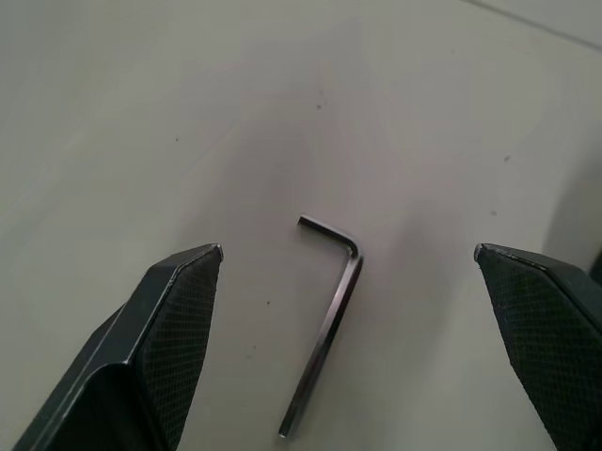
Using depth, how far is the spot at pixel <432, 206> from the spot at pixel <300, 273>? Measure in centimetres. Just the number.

5.8

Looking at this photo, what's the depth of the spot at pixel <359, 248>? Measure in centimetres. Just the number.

13.7

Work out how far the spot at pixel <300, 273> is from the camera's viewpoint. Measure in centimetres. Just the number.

13.1

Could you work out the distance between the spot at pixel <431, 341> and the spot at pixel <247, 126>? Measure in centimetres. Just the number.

10.8

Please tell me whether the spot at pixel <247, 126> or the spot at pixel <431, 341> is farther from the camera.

spot at pixel <247, 126>

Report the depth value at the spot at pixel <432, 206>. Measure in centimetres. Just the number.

14.5

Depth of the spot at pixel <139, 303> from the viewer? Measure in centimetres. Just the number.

6.6

